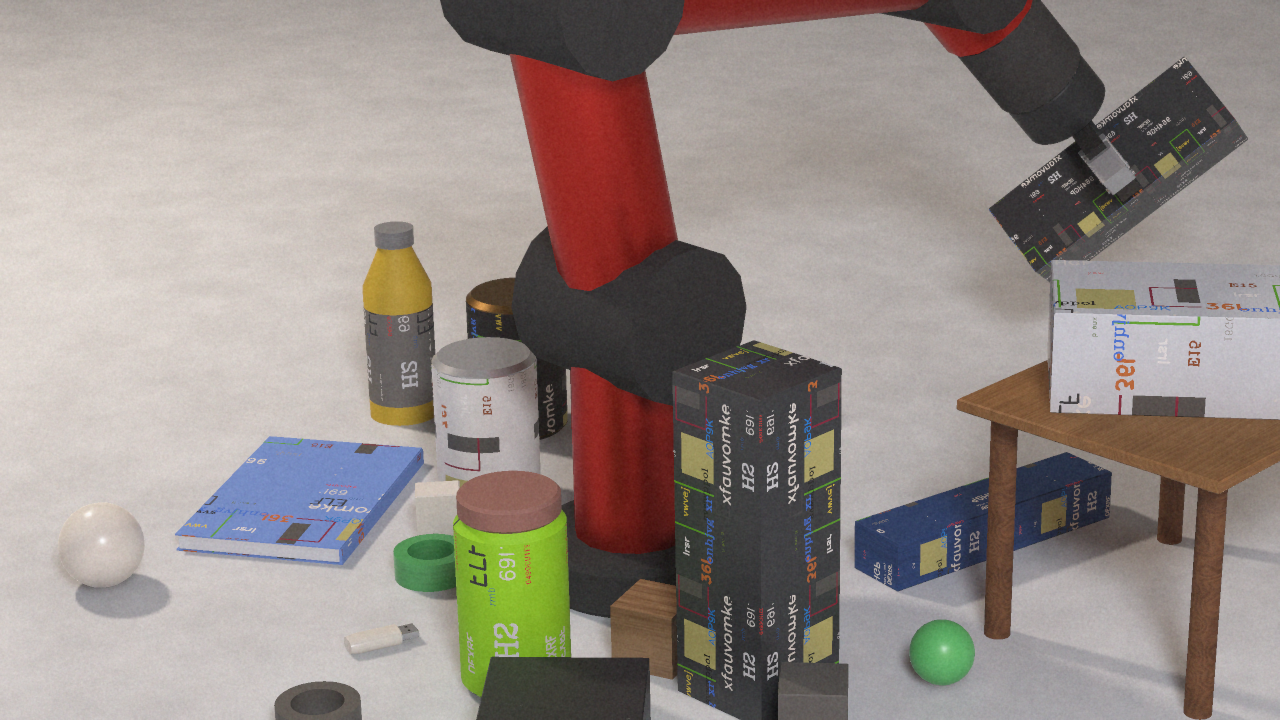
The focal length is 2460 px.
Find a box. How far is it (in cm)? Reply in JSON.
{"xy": [755, 523], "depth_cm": 141.1}
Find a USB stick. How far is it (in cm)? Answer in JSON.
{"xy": [379, 638], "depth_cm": 155.7}
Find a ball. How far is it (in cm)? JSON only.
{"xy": [942, 652], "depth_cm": 148.0}
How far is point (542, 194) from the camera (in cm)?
153.2
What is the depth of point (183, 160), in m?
2.610
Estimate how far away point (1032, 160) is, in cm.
254.4
